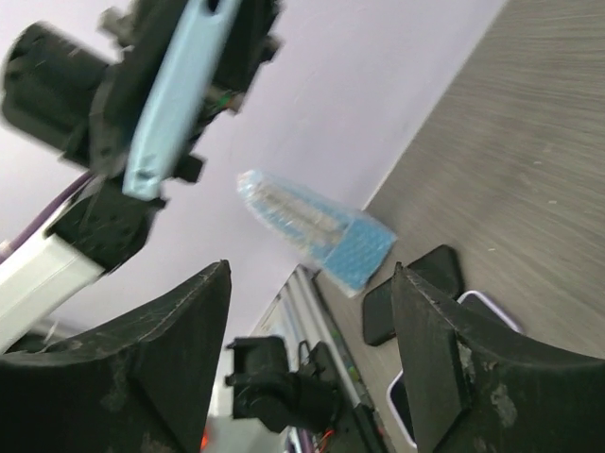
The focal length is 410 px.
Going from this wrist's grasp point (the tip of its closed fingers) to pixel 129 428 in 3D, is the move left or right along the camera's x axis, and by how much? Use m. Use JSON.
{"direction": "left", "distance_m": 0.033}

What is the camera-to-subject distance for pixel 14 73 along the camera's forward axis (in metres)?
0.263

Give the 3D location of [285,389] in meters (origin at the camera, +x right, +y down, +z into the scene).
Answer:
(-0.018, 0.176, 0.440)

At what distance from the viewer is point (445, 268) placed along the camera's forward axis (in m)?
0.443

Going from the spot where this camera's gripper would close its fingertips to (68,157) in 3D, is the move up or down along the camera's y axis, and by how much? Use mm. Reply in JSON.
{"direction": "up", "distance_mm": 66}

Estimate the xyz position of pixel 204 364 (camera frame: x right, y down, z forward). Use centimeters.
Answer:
(-2.8, 4.0, 12.0)

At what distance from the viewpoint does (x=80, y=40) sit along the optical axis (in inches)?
22.34

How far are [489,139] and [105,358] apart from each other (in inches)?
20.21

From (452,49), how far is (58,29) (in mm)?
594

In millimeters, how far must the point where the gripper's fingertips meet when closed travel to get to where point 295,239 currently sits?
394

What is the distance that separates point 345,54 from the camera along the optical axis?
64.6 centimetres

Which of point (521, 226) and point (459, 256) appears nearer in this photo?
point (521, 226)

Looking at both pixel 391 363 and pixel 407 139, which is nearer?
pixel 391 363

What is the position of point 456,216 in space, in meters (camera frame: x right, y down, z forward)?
(0.183, -0.012, 0.480)

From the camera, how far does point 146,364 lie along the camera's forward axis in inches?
3.10

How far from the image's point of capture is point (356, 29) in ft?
2.082

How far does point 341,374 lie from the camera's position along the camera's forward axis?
0.524 meters

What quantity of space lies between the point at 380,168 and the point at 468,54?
23.1 cm

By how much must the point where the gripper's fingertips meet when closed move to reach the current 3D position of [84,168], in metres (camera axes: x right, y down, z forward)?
(-0.160, -0.060, 0.152)

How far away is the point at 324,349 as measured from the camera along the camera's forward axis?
57.4 centimetres

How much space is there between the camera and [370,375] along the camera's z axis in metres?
0.487

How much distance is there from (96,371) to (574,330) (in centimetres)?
35.4

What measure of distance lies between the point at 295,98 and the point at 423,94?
0.227 metres

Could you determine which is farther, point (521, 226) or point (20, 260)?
point (521, 226)

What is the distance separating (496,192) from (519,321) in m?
0.151

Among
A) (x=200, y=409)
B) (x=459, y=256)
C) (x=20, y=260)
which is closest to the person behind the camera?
(x=200, y=409)

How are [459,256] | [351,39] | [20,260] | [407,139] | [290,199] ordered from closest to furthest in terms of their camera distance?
[20,260] < [459,256] < [290,199] < [351,39] < [407,139]
